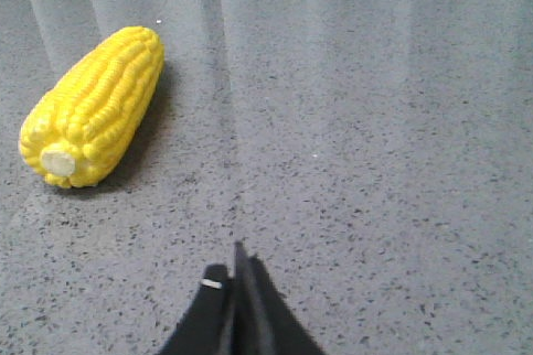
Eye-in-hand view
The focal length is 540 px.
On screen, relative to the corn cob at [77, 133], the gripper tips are lower.
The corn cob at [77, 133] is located 166 mm from the end effector's fingertips.
